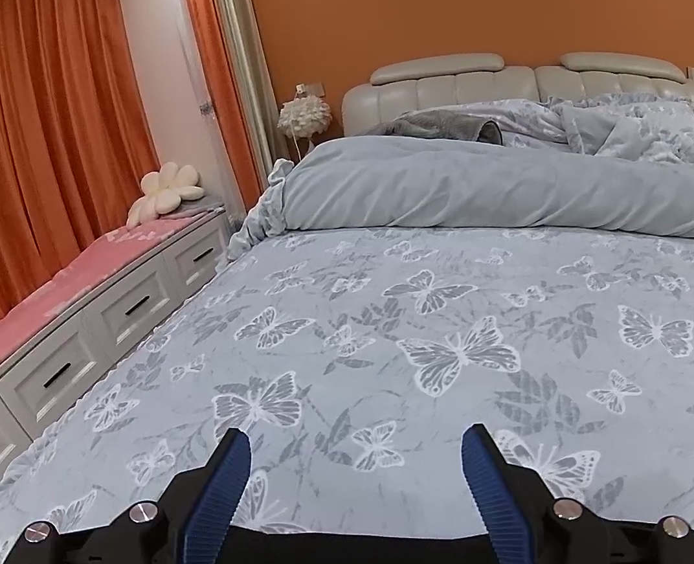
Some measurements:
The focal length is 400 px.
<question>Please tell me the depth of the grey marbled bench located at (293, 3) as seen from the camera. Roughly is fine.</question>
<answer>I can't find the grey marbled bench in this picture.</answer>
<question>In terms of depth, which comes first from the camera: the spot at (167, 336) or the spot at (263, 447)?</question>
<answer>The spot at (263, 447), by the look of it.</answer>
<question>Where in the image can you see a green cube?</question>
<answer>I can't answer that: there isn't a green cube in the photo.</answer>
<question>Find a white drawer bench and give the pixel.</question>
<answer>(54, 372)</answer>
